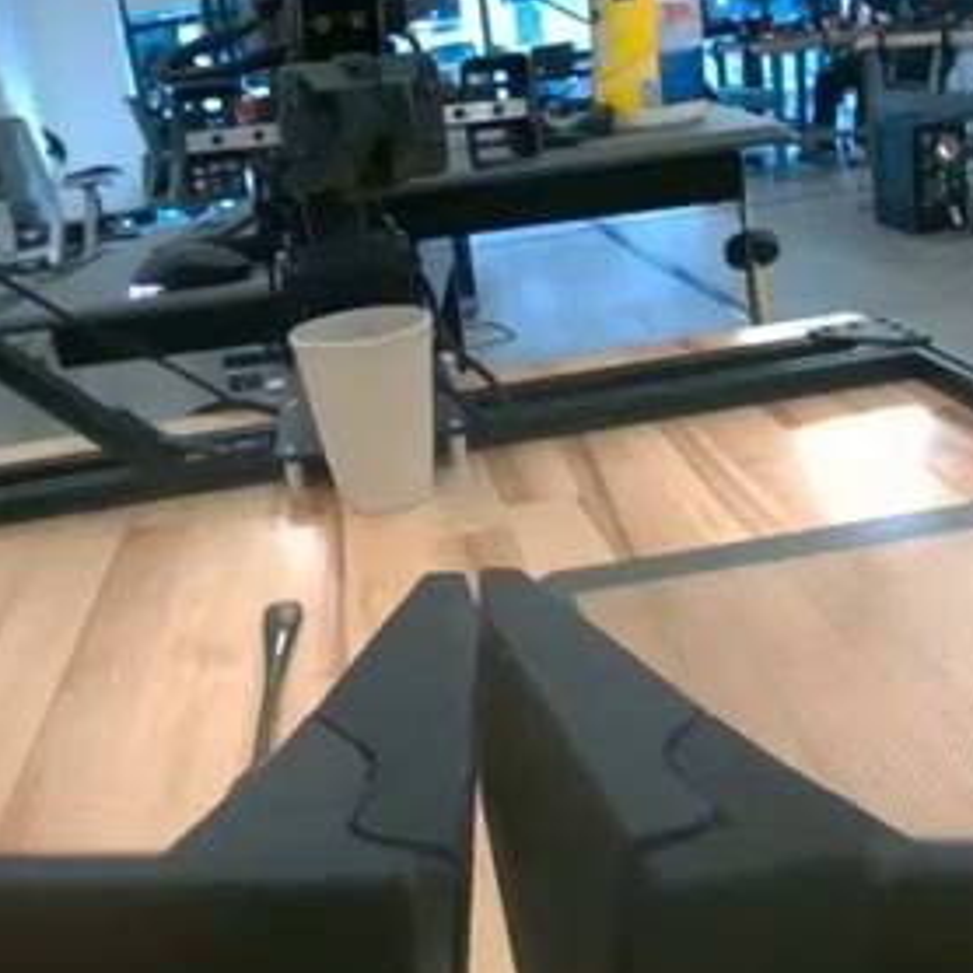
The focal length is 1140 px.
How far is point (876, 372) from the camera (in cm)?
75.1
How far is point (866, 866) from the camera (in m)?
0.04
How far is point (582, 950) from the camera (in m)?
0.07
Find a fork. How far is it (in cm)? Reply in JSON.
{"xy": [278, 673], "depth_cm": 51.2}
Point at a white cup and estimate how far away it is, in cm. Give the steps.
Location: (365, 400)
Opposite edges: (355, 308), (405, 509)
Size in pixels = √((405 - 355)² + (509 - 308)²) = 207 px
Physical size ≈ 12.8 cm
Depth = focal length · physical size / size in pixels = 1140 · 12.8 / 207 = 70.5 cm
